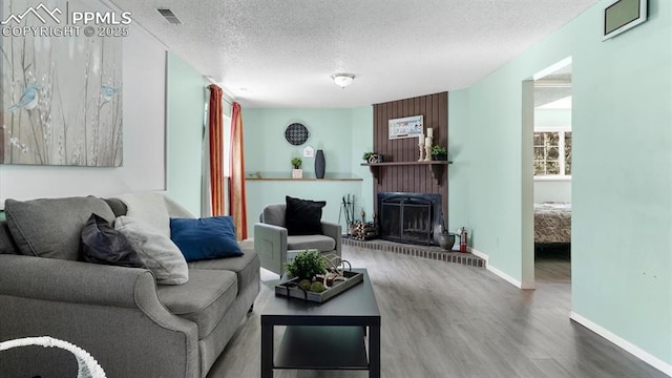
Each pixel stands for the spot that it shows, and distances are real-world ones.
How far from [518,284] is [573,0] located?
263 cm

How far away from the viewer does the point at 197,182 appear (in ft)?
15.2

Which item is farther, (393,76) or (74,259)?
(393,76)

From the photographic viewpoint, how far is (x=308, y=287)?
2076mm

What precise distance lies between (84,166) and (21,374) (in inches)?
51.3

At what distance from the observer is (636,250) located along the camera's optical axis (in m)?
2.45

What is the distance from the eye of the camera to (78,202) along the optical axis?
212 cm

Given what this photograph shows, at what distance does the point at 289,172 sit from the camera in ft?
22.7

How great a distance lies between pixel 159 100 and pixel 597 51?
145 inches

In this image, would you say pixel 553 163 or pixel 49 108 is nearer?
pixel 49 108

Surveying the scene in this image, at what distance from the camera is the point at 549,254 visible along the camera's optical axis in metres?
5.57

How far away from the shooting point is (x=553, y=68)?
11.4 feet

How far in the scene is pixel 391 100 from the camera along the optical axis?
628cm

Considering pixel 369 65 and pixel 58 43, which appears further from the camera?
pixel 369 65

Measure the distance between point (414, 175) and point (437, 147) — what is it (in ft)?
2.12

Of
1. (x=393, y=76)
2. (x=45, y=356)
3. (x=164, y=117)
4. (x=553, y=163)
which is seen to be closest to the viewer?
(x=45, y=356)

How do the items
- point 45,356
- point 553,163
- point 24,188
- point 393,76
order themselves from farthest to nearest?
point 553,163 > point 393,76 > point 24,188 > point 45,356

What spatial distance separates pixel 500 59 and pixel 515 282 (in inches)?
94.0

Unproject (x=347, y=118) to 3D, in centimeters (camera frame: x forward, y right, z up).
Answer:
(696, 20, 128)

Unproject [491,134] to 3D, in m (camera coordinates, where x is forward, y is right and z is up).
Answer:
(4.64, 1.88, 0.65)

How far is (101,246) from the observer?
1870 millimetres

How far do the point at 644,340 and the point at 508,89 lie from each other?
8.98 ft

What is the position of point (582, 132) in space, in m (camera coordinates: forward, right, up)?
(2.99, 1.91, 0.44)
